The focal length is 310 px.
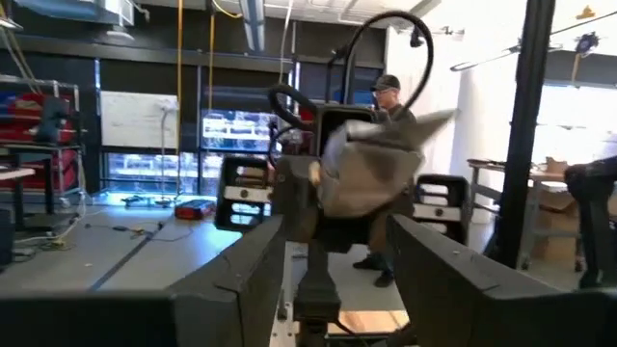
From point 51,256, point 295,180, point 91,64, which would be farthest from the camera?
point 91,64

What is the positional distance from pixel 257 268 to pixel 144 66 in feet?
18.45

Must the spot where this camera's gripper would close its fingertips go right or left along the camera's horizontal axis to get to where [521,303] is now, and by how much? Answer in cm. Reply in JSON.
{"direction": "right", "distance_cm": 2.4}

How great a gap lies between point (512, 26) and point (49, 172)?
6229 millimetres

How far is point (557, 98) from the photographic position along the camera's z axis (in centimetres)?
397.2

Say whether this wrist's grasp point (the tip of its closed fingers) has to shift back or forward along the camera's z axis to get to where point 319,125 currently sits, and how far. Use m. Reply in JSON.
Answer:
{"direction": "forward", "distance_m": 0.139}

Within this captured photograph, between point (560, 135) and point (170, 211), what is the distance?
5.53m

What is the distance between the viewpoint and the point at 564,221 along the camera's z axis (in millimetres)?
3391

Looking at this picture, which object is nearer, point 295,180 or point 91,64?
point 295,180

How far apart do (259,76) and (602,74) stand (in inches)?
186.83

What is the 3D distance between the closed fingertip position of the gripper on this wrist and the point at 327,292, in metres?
0.48

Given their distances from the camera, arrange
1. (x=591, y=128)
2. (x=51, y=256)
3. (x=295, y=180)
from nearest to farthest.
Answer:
(x=295, y=180) < (x=51, y=256) < (x=591, y=128)

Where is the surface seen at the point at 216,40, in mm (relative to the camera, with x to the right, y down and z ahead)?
(-1472, -2129, 4850)

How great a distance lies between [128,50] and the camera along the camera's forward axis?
15.457ft

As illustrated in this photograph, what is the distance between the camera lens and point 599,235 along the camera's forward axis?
27.04 inches

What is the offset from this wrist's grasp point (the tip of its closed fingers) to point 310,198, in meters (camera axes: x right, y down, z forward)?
(-0.010, -0.007, 0.069)

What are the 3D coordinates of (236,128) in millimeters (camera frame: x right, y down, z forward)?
(-1189, -766, 5016)

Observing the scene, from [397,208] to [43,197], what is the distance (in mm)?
5307

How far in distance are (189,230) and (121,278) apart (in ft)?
4.43

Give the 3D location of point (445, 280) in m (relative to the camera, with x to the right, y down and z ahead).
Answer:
(0.030, 0.024, 0.070)

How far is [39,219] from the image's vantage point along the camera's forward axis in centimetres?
380.3

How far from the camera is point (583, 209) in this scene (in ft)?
2.36

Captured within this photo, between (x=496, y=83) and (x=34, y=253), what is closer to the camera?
(x=34, y=253)

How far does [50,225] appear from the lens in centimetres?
368.1

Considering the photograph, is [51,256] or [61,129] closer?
[51,256]

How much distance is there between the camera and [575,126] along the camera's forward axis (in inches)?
152.29

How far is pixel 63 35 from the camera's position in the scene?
4552mm
